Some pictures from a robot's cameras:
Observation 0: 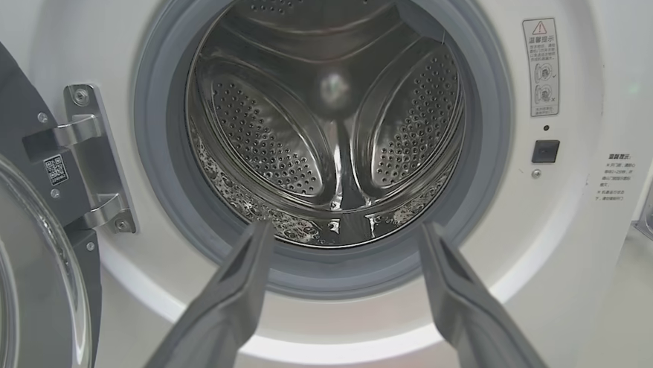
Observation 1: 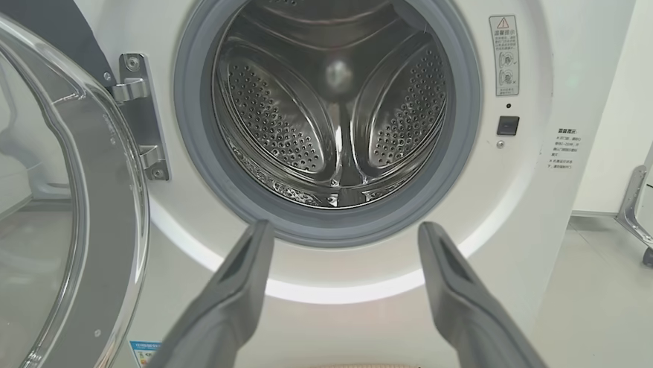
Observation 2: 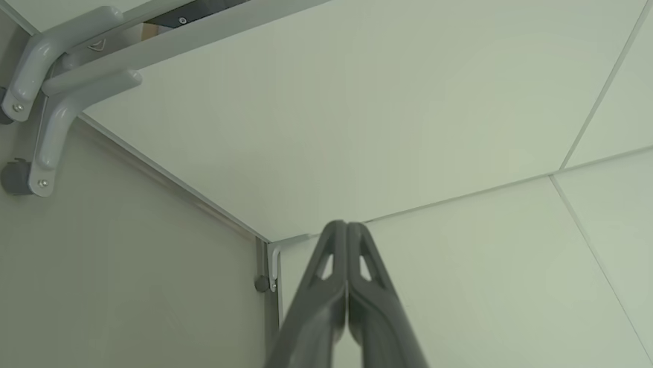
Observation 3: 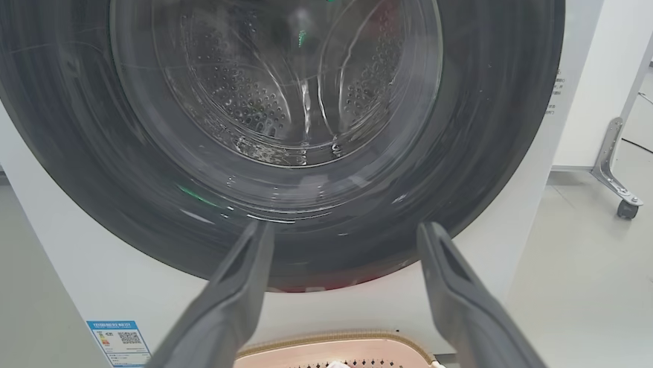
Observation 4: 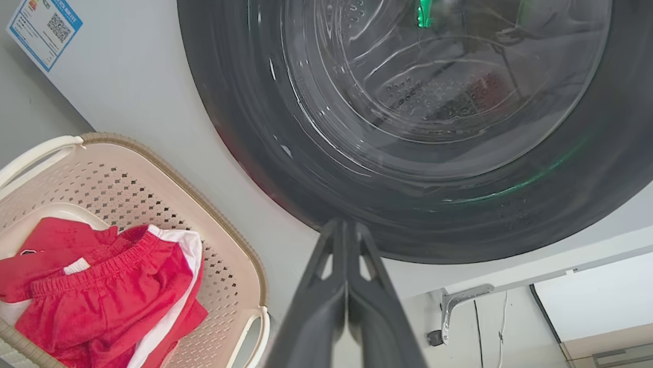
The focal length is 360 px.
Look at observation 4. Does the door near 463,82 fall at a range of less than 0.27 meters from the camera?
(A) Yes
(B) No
B
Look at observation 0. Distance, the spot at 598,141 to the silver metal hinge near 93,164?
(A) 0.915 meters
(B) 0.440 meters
B
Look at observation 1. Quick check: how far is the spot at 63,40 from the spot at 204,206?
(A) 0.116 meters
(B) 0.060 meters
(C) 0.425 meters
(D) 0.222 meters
D
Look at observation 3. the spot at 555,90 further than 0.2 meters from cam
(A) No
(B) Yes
B
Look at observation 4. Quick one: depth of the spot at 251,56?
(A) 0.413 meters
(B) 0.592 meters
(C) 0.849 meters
A
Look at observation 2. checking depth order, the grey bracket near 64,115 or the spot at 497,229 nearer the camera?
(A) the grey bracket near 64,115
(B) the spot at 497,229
A
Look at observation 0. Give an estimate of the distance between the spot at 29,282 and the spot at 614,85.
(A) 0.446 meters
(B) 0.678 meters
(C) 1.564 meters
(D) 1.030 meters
A
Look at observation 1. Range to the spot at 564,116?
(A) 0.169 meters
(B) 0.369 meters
B
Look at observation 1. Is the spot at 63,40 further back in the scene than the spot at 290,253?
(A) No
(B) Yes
A
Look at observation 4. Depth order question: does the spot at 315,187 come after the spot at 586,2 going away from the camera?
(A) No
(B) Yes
B
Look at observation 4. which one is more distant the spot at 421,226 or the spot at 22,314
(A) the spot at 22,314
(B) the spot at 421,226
B
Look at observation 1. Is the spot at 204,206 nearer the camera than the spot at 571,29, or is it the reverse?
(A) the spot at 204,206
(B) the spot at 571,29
B
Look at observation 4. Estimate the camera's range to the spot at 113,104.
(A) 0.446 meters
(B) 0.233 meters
A
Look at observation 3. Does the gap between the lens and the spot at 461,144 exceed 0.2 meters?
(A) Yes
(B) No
A
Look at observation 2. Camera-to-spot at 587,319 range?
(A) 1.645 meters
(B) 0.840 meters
B
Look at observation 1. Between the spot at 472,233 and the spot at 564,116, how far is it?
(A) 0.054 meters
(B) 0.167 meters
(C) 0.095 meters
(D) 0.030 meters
B
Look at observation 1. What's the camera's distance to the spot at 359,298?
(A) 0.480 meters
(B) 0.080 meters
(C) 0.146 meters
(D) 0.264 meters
A
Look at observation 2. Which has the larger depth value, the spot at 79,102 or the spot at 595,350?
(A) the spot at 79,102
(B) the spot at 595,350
B
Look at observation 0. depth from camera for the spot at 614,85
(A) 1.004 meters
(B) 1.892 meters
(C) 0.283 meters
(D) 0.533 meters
C
